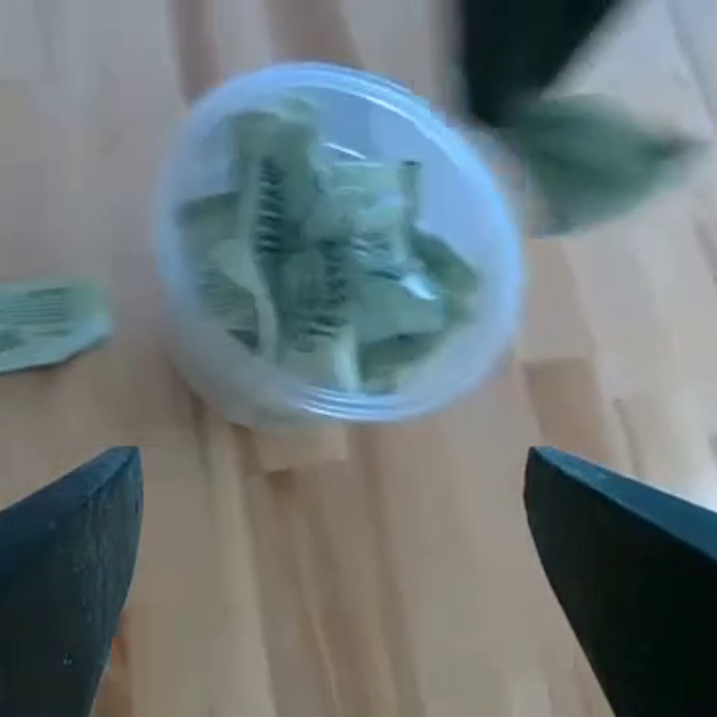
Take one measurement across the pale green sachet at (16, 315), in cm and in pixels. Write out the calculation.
Actual size ≈ 3.1 cm
Endpoints: (16, 283), (16, 369)
Size in pixels = 369 − 283 = 86 px
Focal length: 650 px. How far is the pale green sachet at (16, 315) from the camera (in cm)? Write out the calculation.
Distance from the camera = focal length × actual size / size in pixels = 650 × 3.1 / 86 = 23.4 cm
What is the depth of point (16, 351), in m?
0.22
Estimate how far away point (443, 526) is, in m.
0.25
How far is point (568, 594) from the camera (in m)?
0.09
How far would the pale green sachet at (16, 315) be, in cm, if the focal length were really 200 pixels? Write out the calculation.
Distance from the camera = focal length × actual size / size in pixels = 200 × 3.1 / 86 = 7.2 cm
